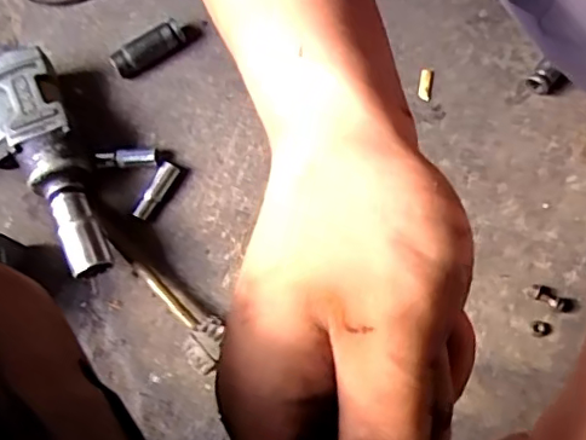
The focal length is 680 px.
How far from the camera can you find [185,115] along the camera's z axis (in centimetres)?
72.1

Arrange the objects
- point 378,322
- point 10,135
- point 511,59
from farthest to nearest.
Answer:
point 511,59 > point 10,135 > point 378,322

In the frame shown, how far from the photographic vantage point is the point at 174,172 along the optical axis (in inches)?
27.32

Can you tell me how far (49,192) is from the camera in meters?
0.65

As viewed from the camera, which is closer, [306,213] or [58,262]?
[306,213]

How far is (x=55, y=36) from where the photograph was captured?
0.77m

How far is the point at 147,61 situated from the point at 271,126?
0.51 meters

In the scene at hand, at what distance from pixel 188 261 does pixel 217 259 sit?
3.1cm

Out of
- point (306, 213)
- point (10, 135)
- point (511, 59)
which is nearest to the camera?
point (306, 213)

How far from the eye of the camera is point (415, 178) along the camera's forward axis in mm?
196

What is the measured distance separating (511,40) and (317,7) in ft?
1.84

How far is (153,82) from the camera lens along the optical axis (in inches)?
29.05

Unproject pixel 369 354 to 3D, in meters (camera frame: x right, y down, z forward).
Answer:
(0.020, 0.036, 0.180)

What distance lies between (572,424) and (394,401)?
0.369 ft

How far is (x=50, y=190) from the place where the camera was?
65.2 cm

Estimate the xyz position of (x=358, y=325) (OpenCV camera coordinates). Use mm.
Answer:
(18, 28, 180)

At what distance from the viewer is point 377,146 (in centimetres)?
20.5

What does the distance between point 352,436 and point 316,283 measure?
0.04 m

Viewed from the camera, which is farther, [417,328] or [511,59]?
[511,59]

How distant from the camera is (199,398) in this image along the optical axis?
2.088 ft

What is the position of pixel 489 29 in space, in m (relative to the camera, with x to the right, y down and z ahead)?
(0.219, -0.213, 0.755)

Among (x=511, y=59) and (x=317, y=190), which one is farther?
(x=511, y=59)

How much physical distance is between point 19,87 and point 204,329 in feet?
1.03
